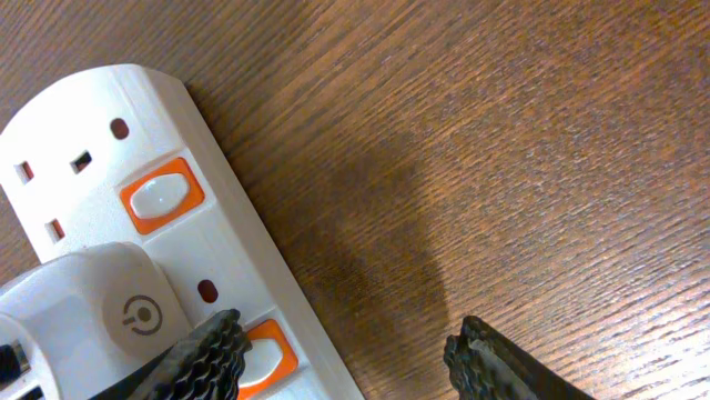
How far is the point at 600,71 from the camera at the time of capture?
9.6 centimetres

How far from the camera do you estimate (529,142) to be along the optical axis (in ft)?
0.33

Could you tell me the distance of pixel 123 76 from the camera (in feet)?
0.35

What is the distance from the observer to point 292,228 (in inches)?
4.79

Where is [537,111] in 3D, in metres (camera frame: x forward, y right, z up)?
(0.101, 0.052, 0.024)

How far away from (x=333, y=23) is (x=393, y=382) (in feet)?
0.38

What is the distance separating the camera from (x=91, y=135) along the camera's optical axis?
10.9 centimetres

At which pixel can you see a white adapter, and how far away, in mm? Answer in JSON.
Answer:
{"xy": [94, 311], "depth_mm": 74}

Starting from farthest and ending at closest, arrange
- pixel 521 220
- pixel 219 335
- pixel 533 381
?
1. pixel 521 220
2. pixel 219 335
3. pixel 533 381

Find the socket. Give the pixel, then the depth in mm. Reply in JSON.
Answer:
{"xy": [223, 238], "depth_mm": 103}

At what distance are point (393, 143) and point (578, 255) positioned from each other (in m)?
0.06

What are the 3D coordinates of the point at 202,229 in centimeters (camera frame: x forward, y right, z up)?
(10.3, -4.3, -0.9)

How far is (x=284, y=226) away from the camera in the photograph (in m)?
0.12

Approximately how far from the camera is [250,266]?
0.10 meters

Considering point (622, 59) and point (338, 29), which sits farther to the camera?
point (338, 29)

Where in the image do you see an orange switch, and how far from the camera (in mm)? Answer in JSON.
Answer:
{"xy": [269, 355], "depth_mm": 99}

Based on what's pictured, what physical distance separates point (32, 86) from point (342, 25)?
138 mm

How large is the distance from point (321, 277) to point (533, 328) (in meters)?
0.07

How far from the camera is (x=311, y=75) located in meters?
0.12

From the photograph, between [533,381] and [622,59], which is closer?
[533,381]
